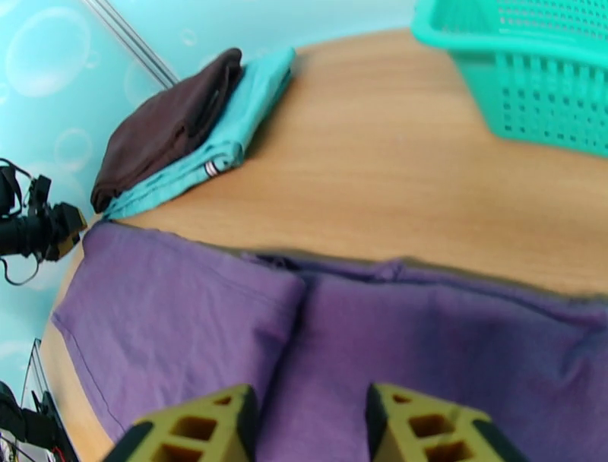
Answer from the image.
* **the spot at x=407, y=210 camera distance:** 0.21m
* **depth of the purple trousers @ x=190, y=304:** 0.25m
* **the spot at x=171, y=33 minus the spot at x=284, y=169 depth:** 0.25m
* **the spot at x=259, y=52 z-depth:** 0.54m
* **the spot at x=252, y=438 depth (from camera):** 0.08m
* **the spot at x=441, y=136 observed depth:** 0.23m
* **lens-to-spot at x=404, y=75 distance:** 0.29m
